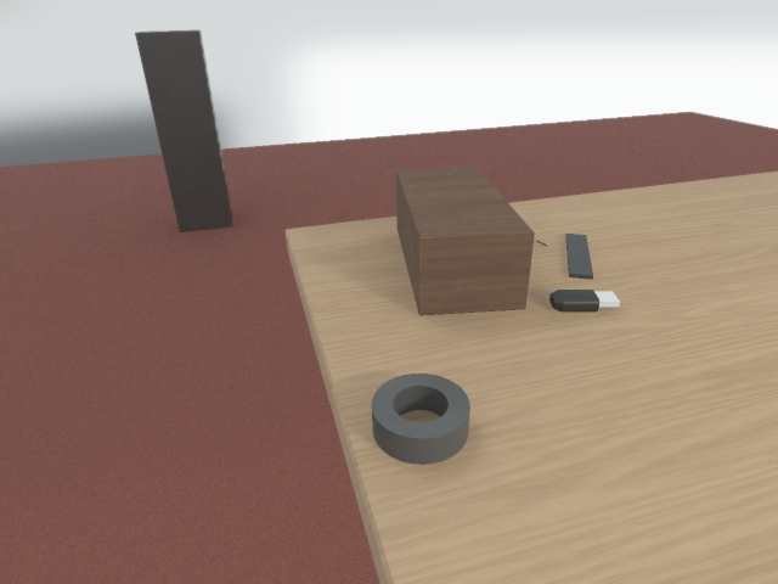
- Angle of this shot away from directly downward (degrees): 62
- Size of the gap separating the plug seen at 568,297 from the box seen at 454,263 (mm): 22
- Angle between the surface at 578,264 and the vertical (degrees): 90
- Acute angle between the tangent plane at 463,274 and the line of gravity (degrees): 0
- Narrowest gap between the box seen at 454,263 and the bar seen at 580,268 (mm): 58
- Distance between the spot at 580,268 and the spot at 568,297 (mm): 79
